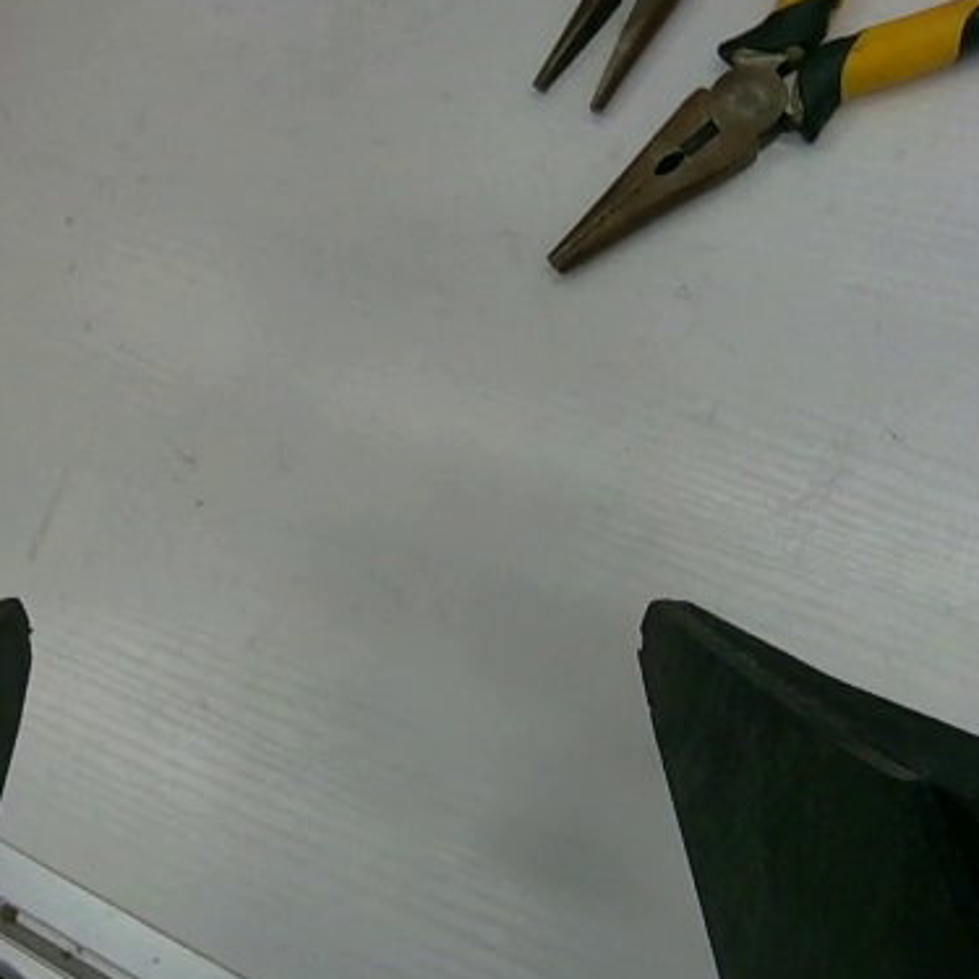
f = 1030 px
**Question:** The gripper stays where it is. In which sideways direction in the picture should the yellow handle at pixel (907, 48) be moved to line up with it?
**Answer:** Left

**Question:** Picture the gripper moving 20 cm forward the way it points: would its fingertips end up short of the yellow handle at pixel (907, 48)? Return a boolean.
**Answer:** False

